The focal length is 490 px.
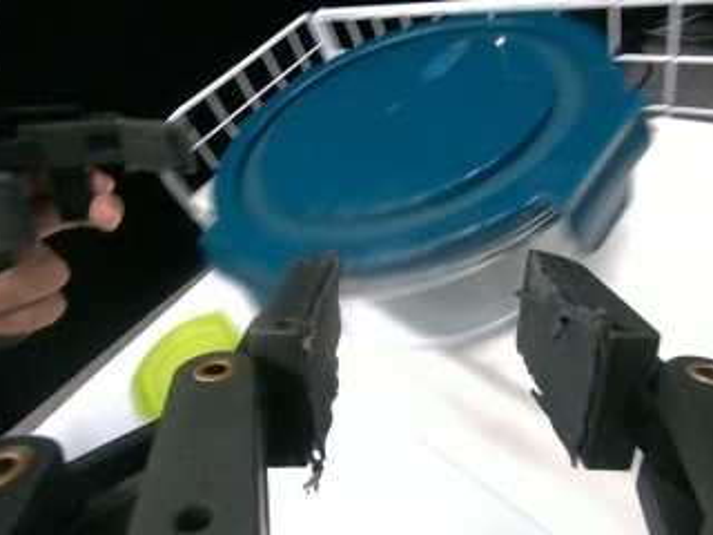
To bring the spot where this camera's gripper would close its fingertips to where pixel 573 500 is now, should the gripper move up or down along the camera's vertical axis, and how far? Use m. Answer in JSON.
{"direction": "down", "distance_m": 0.137}

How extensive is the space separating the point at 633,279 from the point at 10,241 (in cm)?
40.6

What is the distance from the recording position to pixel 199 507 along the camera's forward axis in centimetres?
4.9

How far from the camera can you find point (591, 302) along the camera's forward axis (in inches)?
3.03

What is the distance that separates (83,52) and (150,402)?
831 mm

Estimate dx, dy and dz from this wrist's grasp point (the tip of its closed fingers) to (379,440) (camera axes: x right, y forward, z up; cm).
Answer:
(0.4, 27.0, -13.0)

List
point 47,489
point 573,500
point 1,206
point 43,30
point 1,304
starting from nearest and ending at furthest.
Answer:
point 47,489 → point 1,206 → point 1,304 → point 573,500 → point 43,30

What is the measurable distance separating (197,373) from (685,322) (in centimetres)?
38.2

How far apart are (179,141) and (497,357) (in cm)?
27.2

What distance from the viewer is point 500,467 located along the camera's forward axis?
321 millimetres

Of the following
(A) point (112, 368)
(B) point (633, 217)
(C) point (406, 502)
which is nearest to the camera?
(C) point (406, 502)

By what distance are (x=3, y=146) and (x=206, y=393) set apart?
219 mm

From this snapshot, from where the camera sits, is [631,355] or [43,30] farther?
[43,30]

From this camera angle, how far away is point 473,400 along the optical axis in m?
0.359

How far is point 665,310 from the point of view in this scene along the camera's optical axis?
0.354 metres

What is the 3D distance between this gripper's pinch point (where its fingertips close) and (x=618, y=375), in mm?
49

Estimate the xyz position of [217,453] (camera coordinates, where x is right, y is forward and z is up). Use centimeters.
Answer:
(-1.6, 5.5, -2.1)

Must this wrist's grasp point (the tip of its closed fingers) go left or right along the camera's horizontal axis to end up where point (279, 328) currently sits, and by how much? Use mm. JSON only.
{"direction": "left", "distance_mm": 26}

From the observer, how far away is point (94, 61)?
97.9 cm

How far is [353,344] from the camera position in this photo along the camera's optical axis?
0.438 metres

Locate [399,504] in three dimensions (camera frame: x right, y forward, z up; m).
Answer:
(0.031, 0.343, -0.169)

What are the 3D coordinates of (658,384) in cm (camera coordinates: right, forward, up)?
(4.4, 6.9, -1.7)

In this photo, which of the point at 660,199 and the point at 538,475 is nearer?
the point at 538,475

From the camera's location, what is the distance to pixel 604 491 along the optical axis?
286 millimetres

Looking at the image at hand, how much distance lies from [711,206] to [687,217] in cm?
2.4

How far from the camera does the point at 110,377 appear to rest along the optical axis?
21.90 inches

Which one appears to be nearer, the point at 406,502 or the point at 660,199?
the point at 406,502
